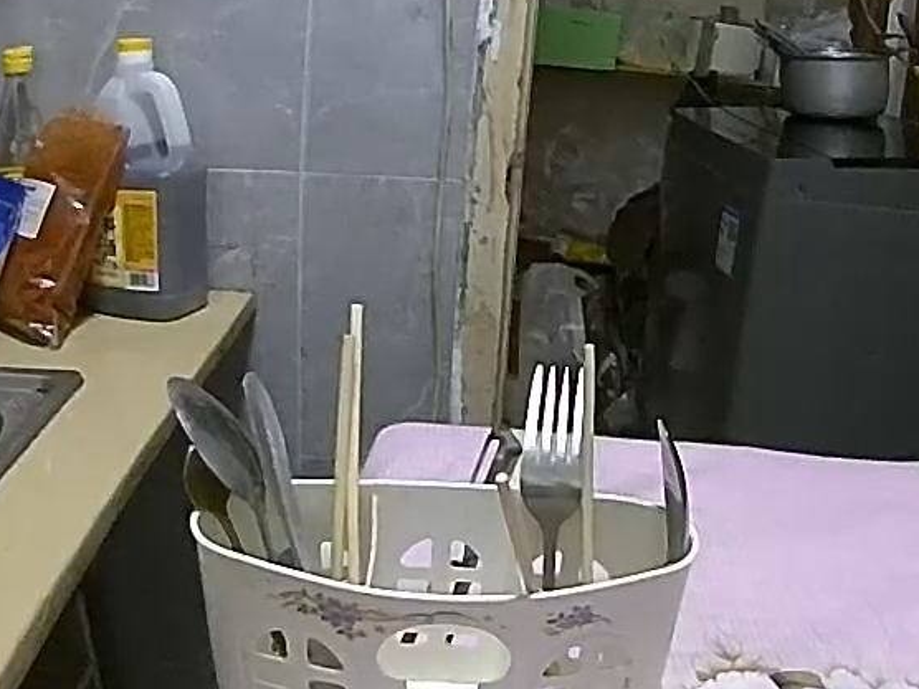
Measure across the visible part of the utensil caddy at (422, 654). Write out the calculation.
True span: about 17.3 cm
Edge pixels: (213, 648), (663, 661)
Span in pixels = sqrt((663 - 213)^2 + (661 - 648)^2) = 450 px
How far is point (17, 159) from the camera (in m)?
0.850
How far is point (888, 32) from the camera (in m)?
2.054
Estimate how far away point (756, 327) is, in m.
1.407
